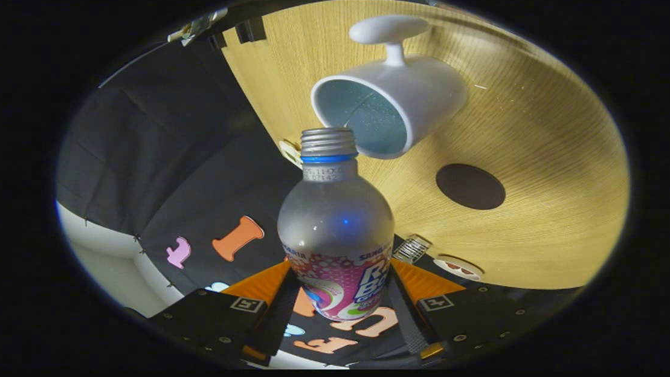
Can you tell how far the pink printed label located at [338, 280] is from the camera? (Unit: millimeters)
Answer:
The depth is 94 millimeters.
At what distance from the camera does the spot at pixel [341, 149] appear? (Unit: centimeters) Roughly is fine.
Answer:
Roughly 9 centimeters.
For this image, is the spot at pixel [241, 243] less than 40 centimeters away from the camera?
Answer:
No.
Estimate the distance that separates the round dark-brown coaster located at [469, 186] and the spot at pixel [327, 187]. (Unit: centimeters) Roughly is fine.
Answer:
About 16 centimeters, straight-line.
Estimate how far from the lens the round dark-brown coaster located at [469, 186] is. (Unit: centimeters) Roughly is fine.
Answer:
That's 17 centimeters.
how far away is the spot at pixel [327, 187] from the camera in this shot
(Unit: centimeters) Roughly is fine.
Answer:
About 9 centimeters from the camera.
